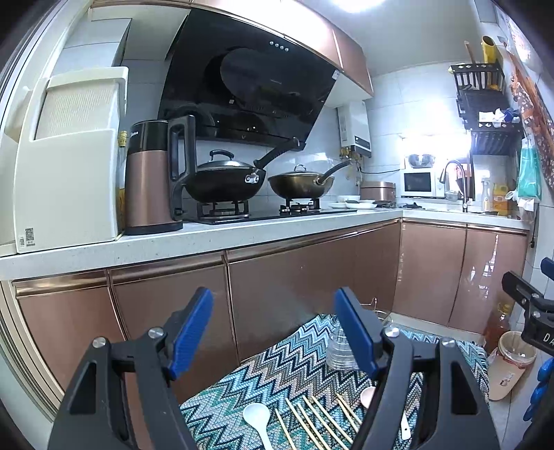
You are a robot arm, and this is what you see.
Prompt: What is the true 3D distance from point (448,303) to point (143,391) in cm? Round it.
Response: 147

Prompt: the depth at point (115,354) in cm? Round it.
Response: 6

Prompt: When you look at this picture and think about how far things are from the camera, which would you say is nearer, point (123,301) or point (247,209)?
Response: point (123,301)

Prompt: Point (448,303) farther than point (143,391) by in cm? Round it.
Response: 88

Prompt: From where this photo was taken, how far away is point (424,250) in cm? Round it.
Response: 105

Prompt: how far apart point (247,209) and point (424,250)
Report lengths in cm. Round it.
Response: 106

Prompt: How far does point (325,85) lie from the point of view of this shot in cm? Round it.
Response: 94

